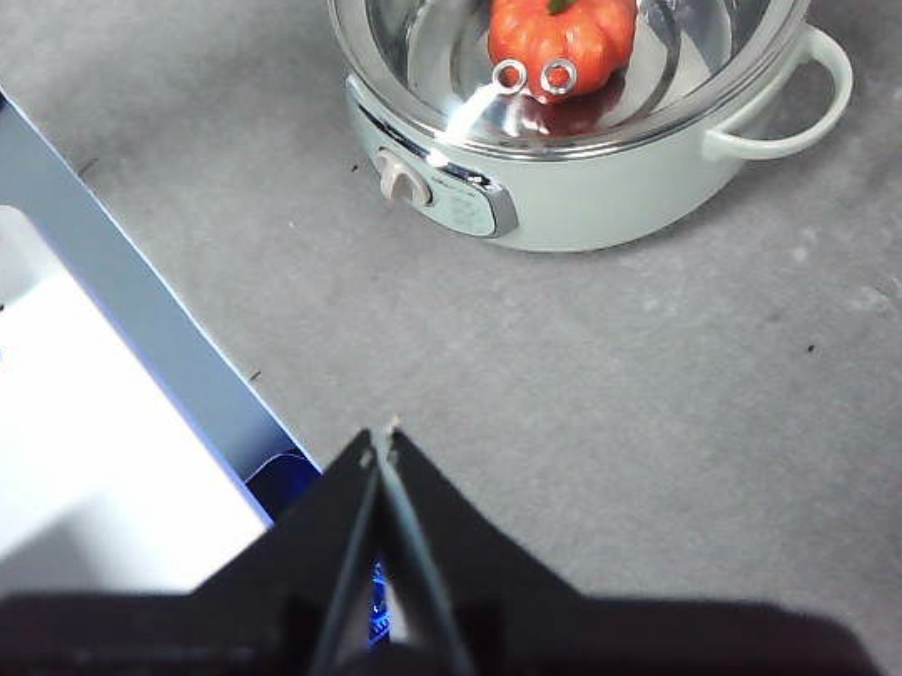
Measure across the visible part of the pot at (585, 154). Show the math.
Actual size ≈ 23.8 cm
Edge pixels: (346, 79), (852, 79)
Size in the image = 852 - 346 = 506 px
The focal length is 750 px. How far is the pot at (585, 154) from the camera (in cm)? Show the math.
Distance from the camera = focal length × actual size / size in the image = 750 × 23.8 / 506 = 35.3 cm
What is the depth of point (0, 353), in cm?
53.1
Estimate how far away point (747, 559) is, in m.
0.394
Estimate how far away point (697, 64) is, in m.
0.449
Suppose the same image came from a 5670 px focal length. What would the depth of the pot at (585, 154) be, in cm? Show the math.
Distance from the camera = focal length × actual size / size in the image = 5670 × 23.8 / 506 = 266.7 cm
